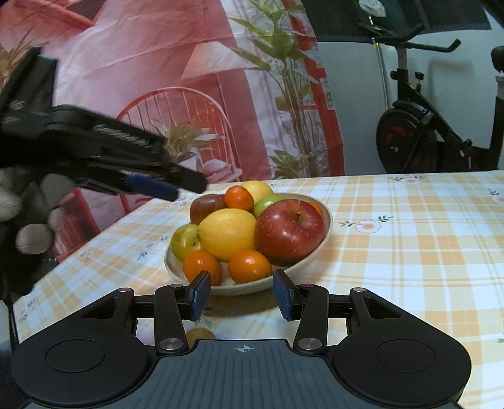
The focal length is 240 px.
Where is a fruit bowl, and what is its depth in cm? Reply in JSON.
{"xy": [228, 287], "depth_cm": 18.5}
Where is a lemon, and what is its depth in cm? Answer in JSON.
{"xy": [226, 232], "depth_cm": 23.0}
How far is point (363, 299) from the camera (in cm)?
8.2
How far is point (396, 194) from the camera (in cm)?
29.0
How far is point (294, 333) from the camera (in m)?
0.16
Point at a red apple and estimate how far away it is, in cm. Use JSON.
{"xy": [289, 230], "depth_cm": 19.4}
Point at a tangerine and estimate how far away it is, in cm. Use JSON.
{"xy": [249, 266], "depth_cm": 19.8}
